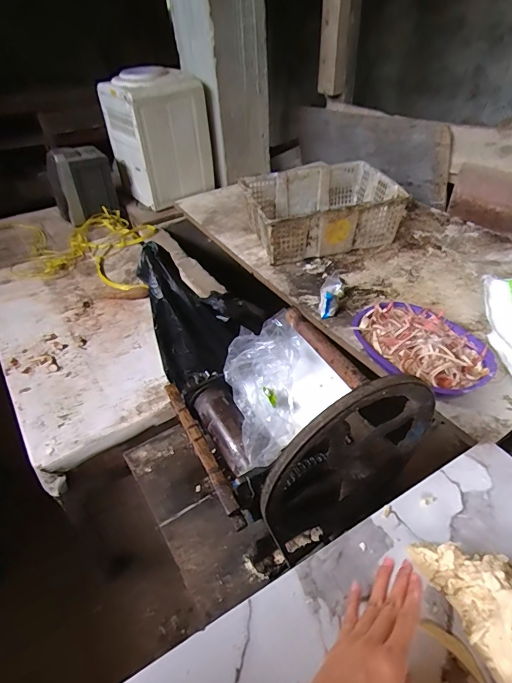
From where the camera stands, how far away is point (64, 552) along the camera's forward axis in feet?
3.923

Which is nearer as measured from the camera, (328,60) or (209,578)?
(209,578)

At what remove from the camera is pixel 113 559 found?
3.947 ft

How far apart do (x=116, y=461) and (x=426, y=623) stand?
2.342ft

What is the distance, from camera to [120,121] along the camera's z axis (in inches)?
62.66

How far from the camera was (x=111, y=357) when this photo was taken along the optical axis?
1.034 m

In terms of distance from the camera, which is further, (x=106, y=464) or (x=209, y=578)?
(x=106, y=464)

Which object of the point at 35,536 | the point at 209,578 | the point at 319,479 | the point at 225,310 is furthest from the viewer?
the point at 35,536

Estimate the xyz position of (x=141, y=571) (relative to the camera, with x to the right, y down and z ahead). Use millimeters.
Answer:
(-337, 680, 1191)

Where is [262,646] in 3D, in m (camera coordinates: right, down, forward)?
(0.006, 0.279, 0.369)

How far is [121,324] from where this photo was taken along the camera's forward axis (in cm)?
114.0

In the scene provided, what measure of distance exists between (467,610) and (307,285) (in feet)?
2.991

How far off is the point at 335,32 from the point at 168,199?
93.9 centimetres

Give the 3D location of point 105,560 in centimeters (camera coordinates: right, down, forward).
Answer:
(-44.8, 65.2, 120.1)

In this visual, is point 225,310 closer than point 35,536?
Yes

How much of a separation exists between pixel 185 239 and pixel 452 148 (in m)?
1.021

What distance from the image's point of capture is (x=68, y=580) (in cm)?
117.0

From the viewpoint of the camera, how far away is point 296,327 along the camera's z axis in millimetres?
572

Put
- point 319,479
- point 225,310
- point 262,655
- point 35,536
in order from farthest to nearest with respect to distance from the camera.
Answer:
point 35,536, point 225,310, point 319,479, point 262,655

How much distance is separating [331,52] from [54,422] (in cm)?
174.6

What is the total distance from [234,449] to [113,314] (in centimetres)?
79.3

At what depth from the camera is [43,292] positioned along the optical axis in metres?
1.271

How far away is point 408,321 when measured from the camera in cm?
91.7
